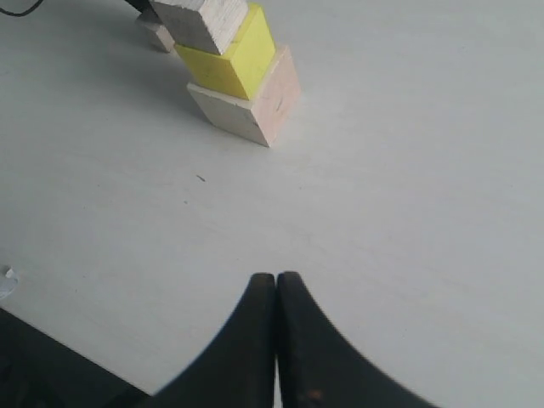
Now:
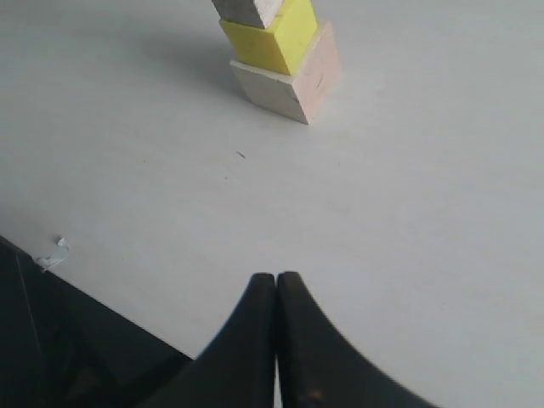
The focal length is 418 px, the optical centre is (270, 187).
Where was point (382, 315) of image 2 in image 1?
hidden
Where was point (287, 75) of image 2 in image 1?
[246, 100]
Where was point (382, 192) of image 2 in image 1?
[343, 216]
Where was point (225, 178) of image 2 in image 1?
[185, 202]
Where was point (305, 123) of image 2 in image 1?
[266, 146]
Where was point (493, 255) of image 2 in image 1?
[451, 279]
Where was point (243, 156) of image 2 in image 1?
[203, 180]
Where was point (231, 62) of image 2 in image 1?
[189, 86]
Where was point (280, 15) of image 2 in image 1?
[237, 41]
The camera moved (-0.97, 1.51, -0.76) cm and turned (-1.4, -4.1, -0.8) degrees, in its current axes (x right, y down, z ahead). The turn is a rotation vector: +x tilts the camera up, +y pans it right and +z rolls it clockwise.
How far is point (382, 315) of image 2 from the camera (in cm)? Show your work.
Match in image 1: hidden, so can't triangulate
Depth ≈ 37.7 cm
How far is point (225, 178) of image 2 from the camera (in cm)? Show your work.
Match in image 1: (185, 202)
Lens distortion: small
Corrected for the turn = (185, 202) rotated by (1.4, 4.1, 0.8) degrees = (216, 191)
Parallax in y = 191 − 178 = 13 px
Pixels from centre = 191 − 187 = 4 px
Depth = (focal length × move down − pixels from centre × move ahead) / parallax = (418 × 1.51 − 4 × (-0.76)) / 13 = (631.18 − (-3.04)) / 13 = 634.22 / 13 = 48.8 cm
